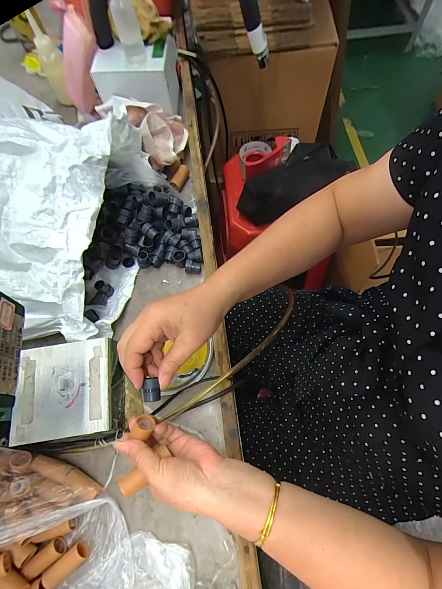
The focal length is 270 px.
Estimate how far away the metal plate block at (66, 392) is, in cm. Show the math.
Edges: (15, 394), (124, 393)
Actual size ≈ 14.8 cm
Size in pixels = √((124 − 15)² + (394 − 393)²) = 109 px
Distance = focal length × actual size / size in pixels = 270 × 14.8 / 109 = 36.7 cm
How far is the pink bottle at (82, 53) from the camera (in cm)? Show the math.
Edges: (79, 15), (79, 114)
Actual size ≈ 19.0 cm
Size in pixels = 114 − 15 = 99 px
Distance = focal length × actual size / size in pixels = 270 × 19.0 / 99 = 51.8 cm
